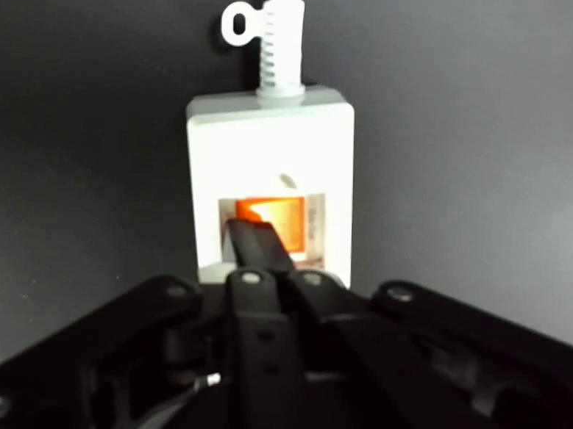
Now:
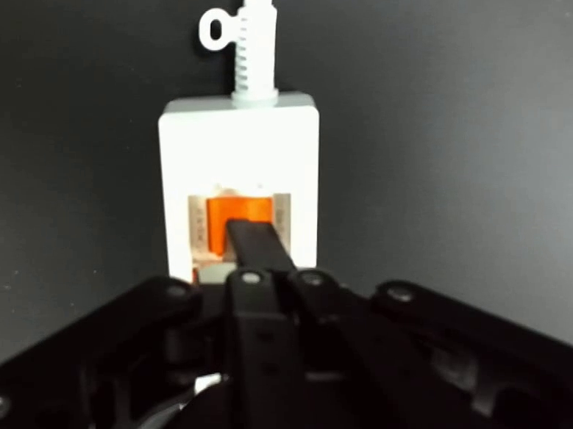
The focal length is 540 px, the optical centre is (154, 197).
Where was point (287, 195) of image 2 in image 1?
[321, 195]
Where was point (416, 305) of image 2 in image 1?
on the gripper
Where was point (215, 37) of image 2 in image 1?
[238, 31]
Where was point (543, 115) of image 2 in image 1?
[570, 104]
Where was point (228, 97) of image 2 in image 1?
[252, 94]
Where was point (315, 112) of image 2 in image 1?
[349, 108]
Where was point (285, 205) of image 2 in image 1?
[318, 205]
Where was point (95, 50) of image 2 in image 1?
[110, 47]
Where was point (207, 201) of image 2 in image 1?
[237, 203]
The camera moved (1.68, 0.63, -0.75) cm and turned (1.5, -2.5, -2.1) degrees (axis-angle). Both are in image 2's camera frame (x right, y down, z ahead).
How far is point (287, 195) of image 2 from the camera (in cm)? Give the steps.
Match in image 1: (321, 195)
Lens distortion: small
Without the rotation = (321, 195) rotated by (-1.5, 2.5, 2.1) degrees = (347, 216)
Disparity in x = 347 - 287 = 60 px
Pixels from centre = 347 - 154 = 193 px
Depth = (focal length * move right - pixels from centre * move ahead) / disparity = (540 * 1.68 - 193 * (-0.75)) / 60 = (907.2 - (-144.75)) / 60 = 1051.95 / 60 = 17.5 cm
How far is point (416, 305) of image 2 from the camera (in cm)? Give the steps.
Match in image 1: it moves with the camera, so can't triangulate
Depth ~ 11.6 cm
